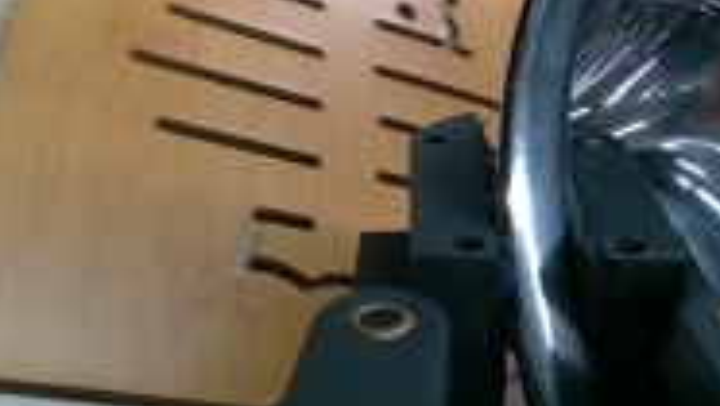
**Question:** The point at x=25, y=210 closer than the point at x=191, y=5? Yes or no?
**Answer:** yes

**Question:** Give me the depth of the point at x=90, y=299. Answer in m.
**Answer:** 0.147 m

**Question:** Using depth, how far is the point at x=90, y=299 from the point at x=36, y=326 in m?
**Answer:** 0.009 m

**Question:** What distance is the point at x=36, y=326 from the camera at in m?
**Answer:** 0.141 m

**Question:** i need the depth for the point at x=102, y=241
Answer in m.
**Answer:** 0.152 m

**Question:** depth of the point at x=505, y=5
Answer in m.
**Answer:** 0.235 m

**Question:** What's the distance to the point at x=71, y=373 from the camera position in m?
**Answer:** 0.140 m

